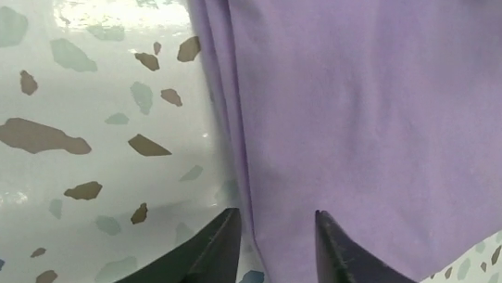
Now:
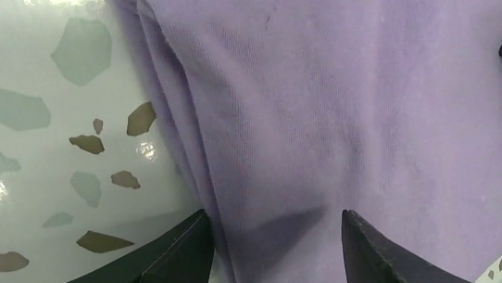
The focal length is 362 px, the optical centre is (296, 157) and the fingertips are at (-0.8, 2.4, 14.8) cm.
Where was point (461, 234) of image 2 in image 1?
[451, 199]
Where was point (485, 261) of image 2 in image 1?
[473, 235]
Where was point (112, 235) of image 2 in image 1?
[156, 142]
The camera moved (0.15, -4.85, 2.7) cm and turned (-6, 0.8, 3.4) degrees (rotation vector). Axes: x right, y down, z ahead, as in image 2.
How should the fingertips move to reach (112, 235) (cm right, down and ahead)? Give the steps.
Match in image 1: (156, 142)
Lens distortion: small
Without the rotation = (156, 142) rotated by (6, -0.8, -3.4) degrees = (147, 112)
Disparity in y = 112 - 235 = -123 px
Pixels from centre = 112 - 157 = -45 px
Depth = (focal length * move down - pixels from centre * move ahead) / disparity = (362 * (-4.85) - (-45) * 2.7) / (-123) = (-1755.7 - (-121.5)) / (-123) = -1634.2 / (-123) = 13.3 cm
Right of the camera = (x - centre x) * depth / focal length = (112 - 296) * 13.3 / 362 = -6.8 cm
Down from the camera = (y - centre y) * depth / focal length = (235 - 157) * 13.3 / 362 = 2.9 cm
Offset = (right, down, depth) - fingertips = (-6.8, 2.9, 13.3) - (-0.8, 2.4, 14.8) = (-6.0, 0.5, -1.5) cm
If I closed now, would that point be between the fingertips? no
